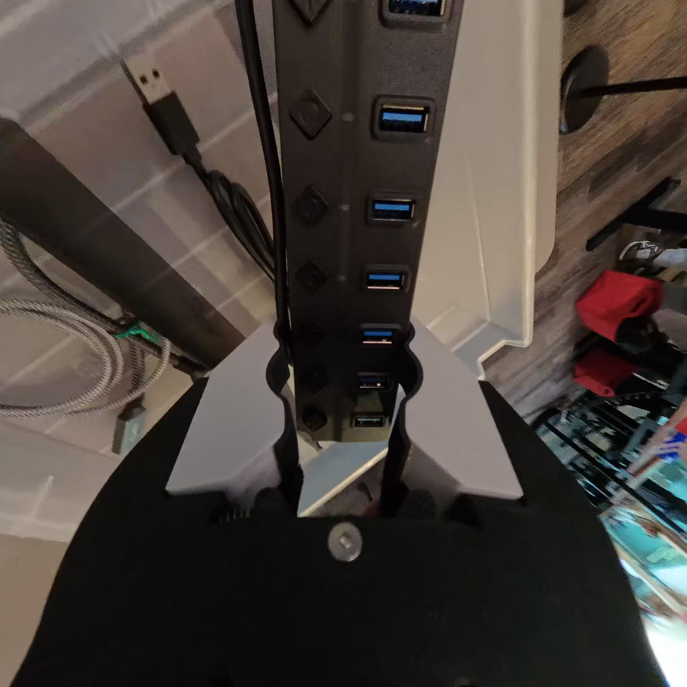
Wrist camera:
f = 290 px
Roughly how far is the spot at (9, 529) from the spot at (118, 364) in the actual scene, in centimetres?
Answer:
10.0 centimetres
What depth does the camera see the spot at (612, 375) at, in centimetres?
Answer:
232.4 centimetres
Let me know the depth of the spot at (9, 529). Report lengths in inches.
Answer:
6.1 inches
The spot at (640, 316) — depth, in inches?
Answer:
69.3 inches
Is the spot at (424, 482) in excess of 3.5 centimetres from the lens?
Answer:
Yes
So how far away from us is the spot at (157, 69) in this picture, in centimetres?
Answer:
12.1 centimetres
